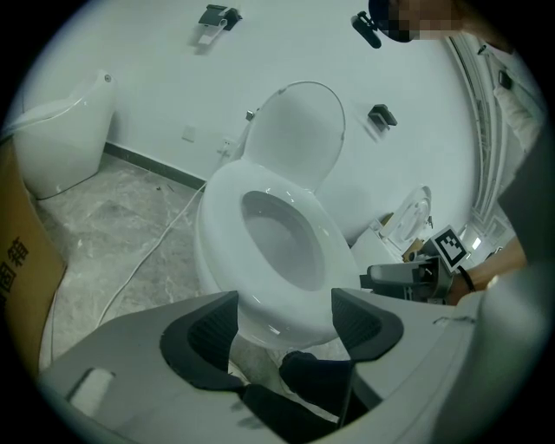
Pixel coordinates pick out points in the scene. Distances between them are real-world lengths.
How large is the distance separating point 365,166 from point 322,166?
1.907 feet

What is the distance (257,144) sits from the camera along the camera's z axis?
1.312 feet

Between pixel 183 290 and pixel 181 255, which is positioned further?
pixel 181 255

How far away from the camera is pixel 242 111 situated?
1.853 ft

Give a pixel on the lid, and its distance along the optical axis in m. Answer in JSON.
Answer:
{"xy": [299, 131], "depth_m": 0.410}

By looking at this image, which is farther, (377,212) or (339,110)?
(377,212)

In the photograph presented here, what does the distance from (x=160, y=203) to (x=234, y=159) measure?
0.529 meters

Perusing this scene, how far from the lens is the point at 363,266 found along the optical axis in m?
0.819

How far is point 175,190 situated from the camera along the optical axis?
2.261 feet

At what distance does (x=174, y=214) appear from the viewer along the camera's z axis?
0.574 m

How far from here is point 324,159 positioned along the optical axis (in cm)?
46.9

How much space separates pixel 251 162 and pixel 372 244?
91.6 cm

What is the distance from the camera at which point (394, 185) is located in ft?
2.957

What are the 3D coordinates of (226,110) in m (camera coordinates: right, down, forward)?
(-0.291, -0.606, 0.550)

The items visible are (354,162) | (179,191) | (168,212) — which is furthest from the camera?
(354,162)

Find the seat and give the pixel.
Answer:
[221,204]

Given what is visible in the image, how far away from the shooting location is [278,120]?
1.246ft

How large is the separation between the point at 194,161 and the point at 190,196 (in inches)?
8.72

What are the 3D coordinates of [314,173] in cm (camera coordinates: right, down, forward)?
(13.3, -19.0, 48.7)
